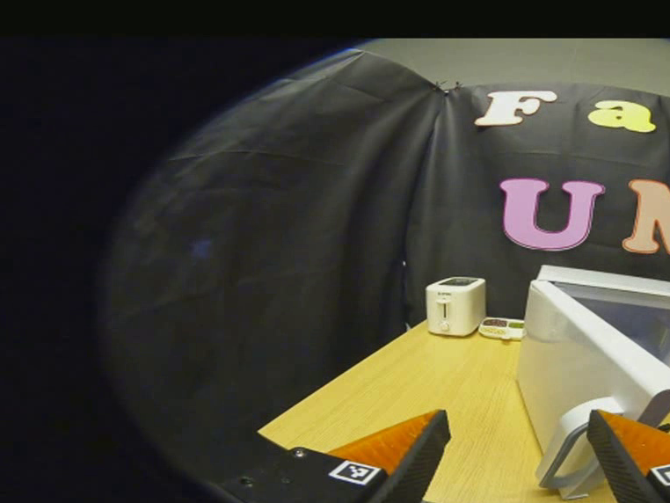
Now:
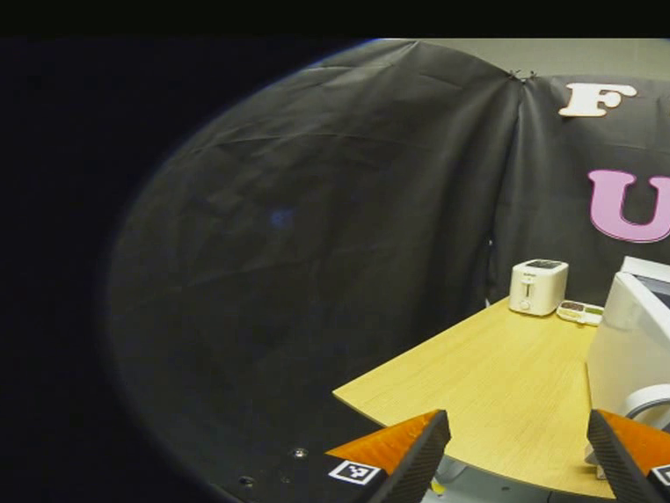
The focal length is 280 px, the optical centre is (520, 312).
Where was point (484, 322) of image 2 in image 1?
[404, 347]
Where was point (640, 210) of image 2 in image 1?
[554, 217]
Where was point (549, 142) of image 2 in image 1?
[463, 153]
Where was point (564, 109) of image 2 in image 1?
[480, 119]
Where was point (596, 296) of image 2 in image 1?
[517, 309]
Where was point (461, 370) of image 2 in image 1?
[383, 401]
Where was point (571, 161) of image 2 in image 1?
[483, 172]
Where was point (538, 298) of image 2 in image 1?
[457, 318]
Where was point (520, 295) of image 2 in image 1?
[437, 317]
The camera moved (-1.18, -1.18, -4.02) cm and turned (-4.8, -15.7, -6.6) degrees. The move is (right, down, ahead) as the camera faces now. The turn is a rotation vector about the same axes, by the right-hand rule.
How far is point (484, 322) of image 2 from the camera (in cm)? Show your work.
Match in image 1: (404, 347)
Lens distortion: too large to triangulate
Depth by eye ≈ 73.5 cm
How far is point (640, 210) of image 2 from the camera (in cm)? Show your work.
Match in image 1: (554, 217)
Lens distortion: too large to triangulate
Depth by eye ≈ 74.7 cm
